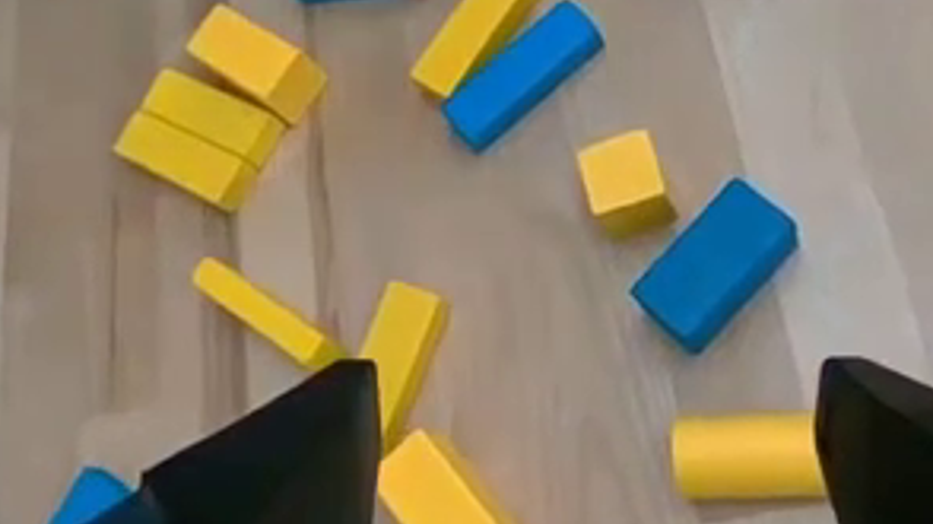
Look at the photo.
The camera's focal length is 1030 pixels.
What gripper opening do I need for the blue block at pixel column 718, row 262, in centimeters? Return JSON.
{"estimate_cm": 3.5}
In the real world, how long is the blue block at pixel column 718, row 262, in centimeters? Return JSON.
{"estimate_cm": 6.0}
